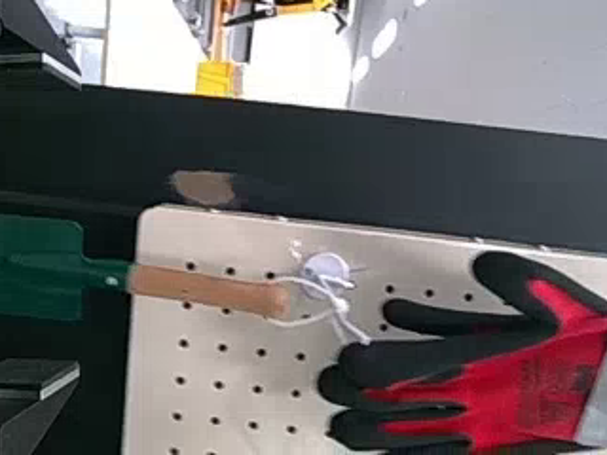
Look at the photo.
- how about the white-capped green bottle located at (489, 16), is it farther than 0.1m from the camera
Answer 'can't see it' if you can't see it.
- can't see it
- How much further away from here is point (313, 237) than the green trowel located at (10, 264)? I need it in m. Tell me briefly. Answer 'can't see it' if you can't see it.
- Just about 0.063m.
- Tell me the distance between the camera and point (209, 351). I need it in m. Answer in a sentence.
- I'd estimate 0.300m.
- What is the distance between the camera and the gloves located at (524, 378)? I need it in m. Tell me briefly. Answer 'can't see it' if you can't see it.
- Depth: 0.219m.
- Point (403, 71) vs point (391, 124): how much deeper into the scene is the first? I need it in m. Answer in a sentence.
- It's 3.451m deeper.
